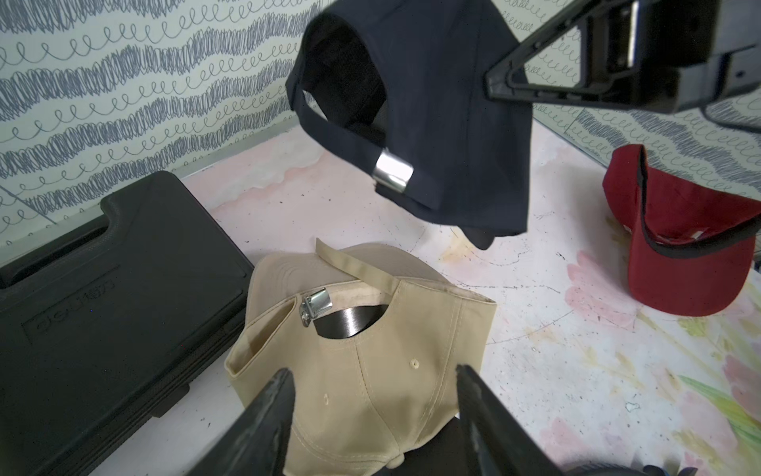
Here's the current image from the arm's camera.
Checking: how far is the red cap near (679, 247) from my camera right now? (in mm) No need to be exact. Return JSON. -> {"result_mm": 374}
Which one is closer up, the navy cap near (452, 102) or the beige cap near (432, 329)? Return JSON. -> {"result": "navy cap"}
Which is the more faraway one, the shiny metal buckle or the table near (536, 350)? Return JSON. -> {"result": "table"}
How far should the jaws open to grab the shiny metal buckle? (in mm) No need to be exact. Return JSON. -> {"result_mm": 22}
